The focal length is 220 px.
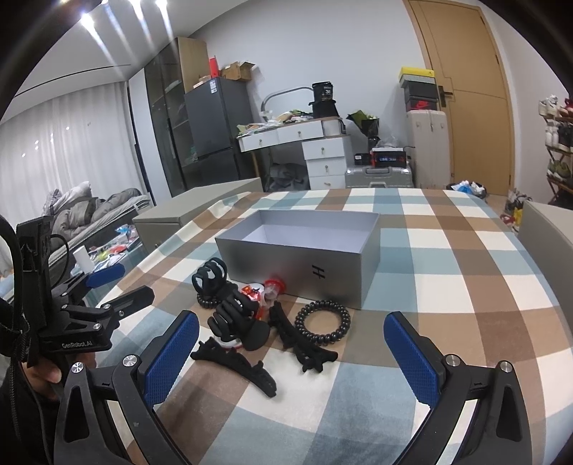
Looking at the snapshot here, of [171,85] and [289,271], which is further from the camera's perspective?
[171,85]

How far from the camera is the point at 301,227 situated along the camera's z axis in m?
0.305

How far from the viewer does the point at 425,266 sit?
0.237 m

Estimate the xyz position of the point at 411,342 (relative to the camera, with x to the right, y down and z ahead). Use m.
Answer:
(0.049, 0.039, 0.077)

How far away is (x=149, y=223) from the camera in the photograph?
24.15 inches

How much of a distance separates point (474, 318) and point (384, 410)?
126 millimetres

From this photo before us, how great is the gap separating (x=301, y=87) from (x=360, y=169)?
3.720 ft

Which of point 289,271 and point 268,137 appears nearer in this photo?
point 289,271

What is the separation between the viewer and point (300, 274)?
218mm

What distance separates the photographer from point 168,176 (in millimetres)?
2478

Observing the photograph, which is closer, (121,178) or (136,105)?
(136,105)

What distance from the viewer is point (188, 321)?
9.5cm

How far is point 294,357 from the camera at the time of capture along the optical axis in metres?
0.170

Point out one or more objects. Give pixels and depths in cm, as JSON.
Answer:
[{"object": "checked cloth", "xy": [447, 285], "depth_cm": 19.8}]

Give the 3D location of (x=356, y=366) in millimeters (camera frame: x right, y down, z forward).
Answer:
(50, 92, 150)

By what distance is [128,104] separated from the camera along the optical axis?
6.552ft

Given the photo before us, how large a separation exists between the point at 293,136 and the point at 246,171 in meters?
0.655

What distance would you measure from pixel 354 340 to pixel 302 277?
8.0cm
